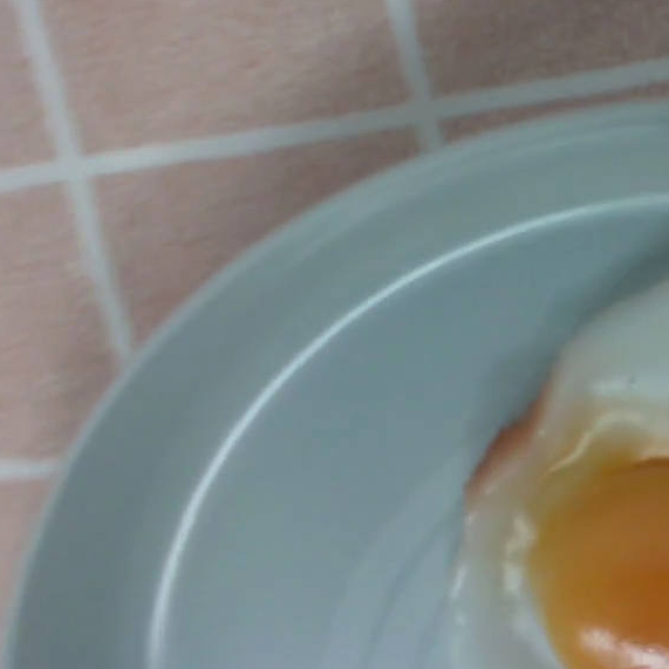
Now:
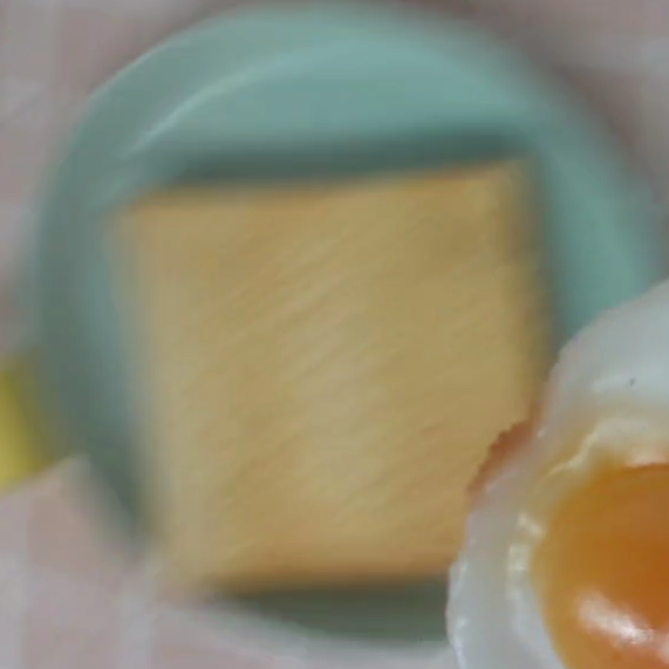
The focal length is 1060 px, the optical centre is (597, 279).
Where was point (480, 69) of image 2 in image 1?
out of view
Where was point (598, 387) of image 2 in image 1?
moved
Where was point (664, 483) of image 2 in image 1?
moved
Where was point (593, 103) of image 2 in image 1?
out of view
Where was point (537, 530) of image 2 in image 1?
moved
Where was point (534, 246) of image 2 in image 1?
out of view
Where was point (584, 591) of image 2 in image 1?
moved
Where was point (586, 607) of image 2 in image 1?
moved
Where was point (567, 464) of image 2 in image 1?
moved
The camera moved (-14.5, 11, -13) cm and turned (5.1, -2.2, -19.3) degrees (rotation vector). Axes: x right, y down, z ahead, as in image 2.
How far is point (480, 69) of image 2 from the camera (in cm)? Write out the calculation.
Same point in image 1: out of view, so can't triangulate
Estimated depth ≈ 29.3 cm
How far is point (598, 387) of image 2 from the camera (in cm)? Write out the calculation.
Same point in image 1: it moved, so can't triangulate
Estimated depth ≈ 12.1 cm
